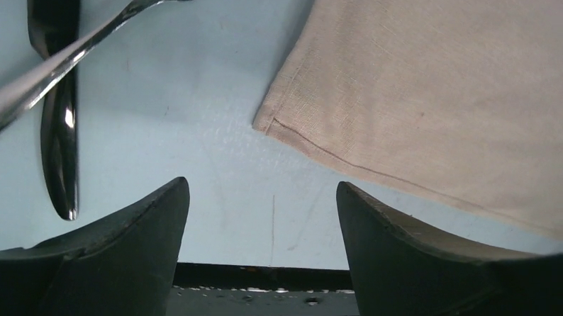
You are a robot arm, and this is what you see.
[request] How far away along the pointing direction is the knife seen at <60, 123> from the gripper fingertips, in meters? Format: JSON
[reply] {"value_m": 0.033}
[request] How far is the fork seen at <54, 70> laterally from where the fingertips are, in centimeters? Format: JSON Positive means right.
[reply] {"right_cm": -9.9}
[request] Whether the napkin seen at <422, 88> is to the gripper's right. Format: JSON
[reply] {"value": true}
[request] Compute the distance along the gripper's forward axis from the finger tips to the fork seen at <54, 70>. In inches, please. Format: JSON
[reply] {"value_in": 1.6}
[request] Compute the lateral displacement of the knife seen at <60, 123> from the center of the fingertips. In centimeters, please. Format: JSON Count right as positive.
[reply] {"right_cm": -10.6}
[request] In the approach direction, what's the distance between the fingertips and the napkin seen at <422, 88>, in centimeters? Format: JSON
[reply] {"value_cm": 8.5}
